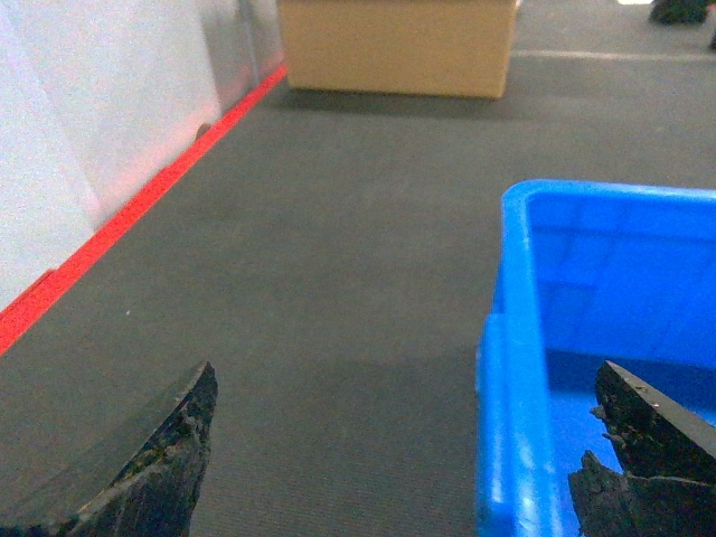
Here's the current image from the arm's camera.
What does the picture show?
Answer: A gripper's dark fingers are over a dark grey surface with a blue bin on the right and a brown box at the back.
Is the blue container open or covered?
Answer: Open at the top
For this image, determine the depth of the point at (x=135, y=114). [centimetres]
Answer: 68.0 cm
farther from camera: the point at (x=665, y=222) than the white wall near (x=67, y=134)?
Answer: no
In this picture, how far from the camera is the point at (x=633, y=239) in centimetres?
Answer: 30.5 cm
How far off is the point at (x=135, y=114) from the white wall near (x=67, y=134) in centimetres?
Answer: 13.3 cm
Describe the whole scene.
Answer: A dark grey surface fills most of the view, with a bright blue open container at the right and a cardboard-brown box at the top. A red strip runs along the left edge of the surface, beside a whitish wall. Two dark, textured gripper fingers reach in from the bottom corners.
